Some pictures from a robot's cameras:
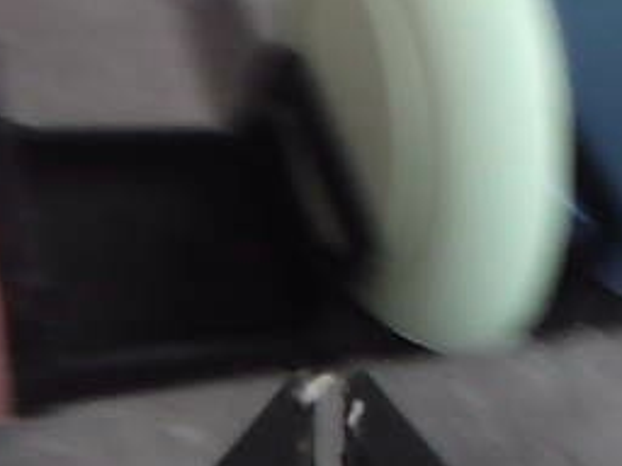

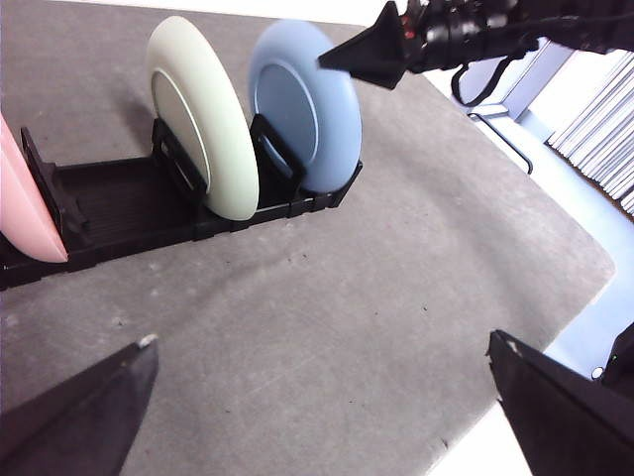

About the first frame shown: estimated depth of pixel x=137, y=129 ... 463 mm
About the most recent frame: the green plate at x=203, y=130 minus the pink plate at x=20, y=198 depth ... 85 mm
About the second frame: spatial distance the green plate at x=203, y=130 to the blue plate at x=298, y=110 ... 141 mm
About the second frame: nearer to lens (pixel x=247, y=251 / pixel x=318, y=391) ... pixel x=318, y=391
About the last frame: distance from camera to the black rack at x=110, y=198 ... 472 mm
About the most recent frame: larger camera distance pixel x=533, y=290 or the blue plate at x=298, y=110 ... pixel x=533, y=290
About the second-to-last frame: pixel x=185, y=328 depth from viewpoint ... 431 mm
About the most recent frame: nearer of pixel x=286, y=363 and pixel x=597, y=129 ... pixel x=286, y=363
